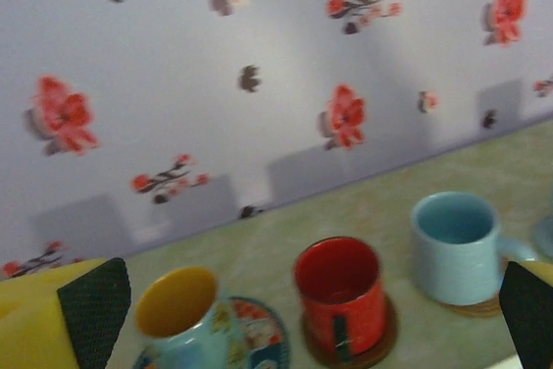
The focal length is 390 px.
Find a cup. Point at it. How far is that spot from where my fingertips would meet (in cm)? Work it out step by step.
Where the fingertips would meet: pixel (313, 255), depth: about 9.5 cm
Cup: pixel (456, 226), depth: about 46.7 cm
Ahead = object depth - fingertip depth = 46.7 - 9.5 = 37.2 cm
Right of the fingertips: about 17.8 cm
Down from the fingertips: about 8.1 cm
Straight-line distance = sqrt(ahead^2 + right^2 + down^2) = sqrt(37.2^2 + 17.8^2 + 8.1^2) = 42.0 cm
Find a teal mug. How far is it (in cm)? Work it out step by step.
Position in the image: (170, 316)
Edge pixels: (135, 318), (236, 318)
Size in pixels = 236 - 135 = 101 px
Physical size: about 9.2 cm
Distance from the camera = focal length * physical size / size in pixels = 390 * 9.2 / 101 = 35.5 cm
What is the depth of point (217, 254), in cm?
57.8
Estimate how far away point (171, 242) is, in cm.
64.6
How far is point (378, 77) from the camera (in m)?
0.642
